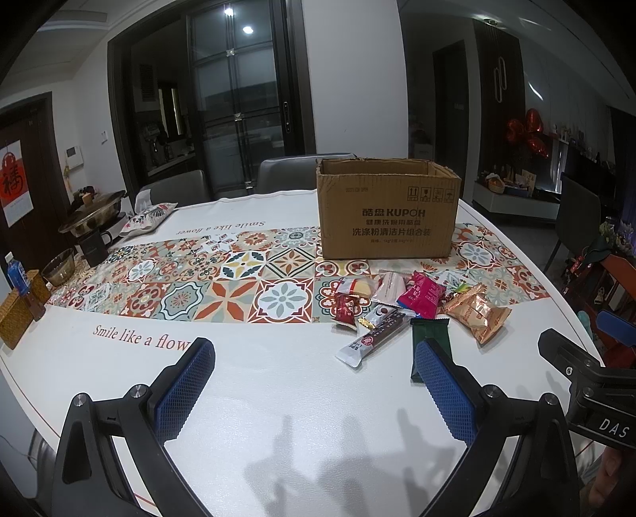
Q1. How much is the distance from the spot at [366, 413] to the spot at [214, 137] (meters)? Round it. Leave out the unit.
A1. 1.78

Q2. Where along the depth axis is the spot at [315, 416], counting from the camera (meters)? Round it. Leave out the unit.
A2. 0.21

Q3. Tell me how far into the scene the spot at [227, 124] sits, measured from the camera. Measure in meters. Round it. Leave out the unit.
A3. 1.37

Q4. Taking depth into account, what's the distance between the spot at [315, 416] and the spot at [445, 235] (meters)? Round it. Leave out the unit.
A4. 0.34

